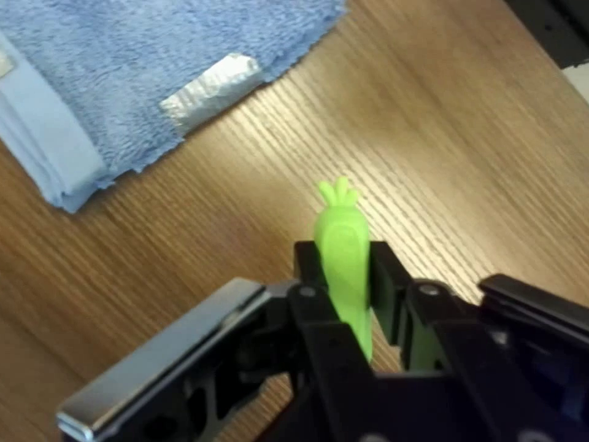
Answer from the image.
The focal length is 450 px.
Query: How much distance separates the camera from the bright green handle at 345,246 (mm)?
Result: Roughly 164 mm.
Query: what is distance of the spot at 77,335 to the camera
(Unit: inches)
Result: Roughly 8.8 in.
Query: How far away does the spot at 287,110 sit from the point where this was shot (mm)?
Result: Roughly 239 mm.
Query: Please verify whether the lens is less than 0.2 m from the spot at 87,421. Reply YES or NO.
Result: YES.
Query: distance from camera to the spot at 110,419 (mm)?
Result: Roughly 81 mm.
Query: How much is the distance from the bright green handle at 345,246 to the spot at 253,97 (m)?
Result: Roughly 0.110 m.
